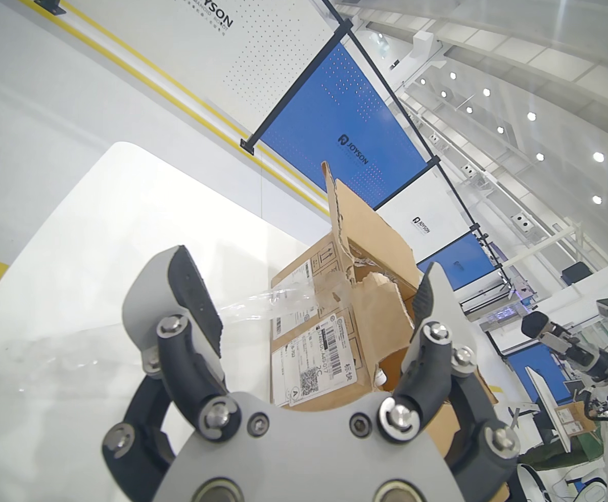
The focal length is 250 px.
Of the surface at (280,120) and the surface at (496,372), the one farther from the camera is the surface at (496,372).
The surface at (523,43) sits 476 cm from the camera.
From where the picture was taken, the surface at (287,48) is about 163 cm away.
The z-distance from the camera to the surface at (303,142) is 214 cm.
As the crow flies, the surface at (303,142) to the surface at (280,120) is 27 cm.
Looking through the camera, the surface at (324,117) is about 200 cm away.
